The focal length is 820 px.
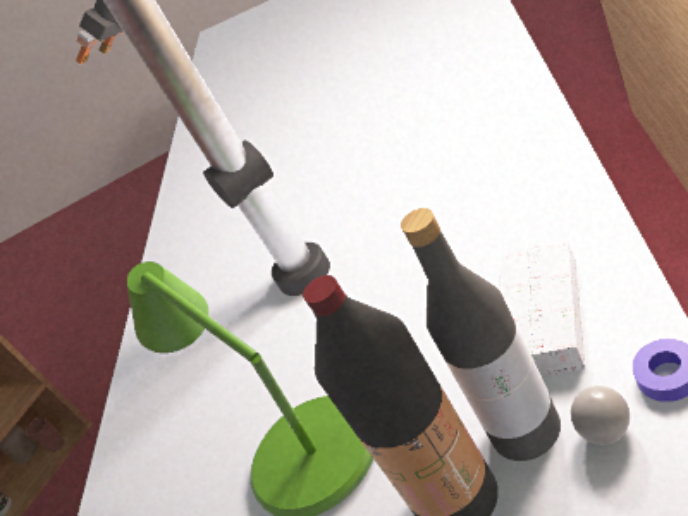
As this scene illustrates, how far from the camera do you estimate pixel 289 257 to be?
3.838 ft

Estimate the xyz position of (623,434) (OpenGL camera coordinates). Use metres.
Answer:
(0.267, -0.168, -0.778)

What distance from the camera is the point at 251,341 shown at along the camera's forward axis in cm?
116.9

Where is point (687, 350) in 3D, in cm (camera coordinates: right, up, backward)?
(34.5, -9.3, -81.2)

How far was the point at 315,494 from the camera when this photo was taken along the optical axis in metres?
0.898

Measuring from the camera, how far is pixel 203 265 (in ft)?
4.501

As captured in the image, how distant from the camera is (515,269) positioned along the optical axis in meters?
0.980

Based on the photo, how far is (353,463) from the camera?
905 millimetres

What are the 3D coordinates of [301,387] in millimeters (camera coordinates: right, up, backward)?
(-52, -164, -1055)

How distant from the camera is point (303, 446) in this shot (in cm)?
92.6

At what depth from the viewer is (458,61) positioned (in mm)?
1504

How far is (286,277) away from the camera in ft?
3.877
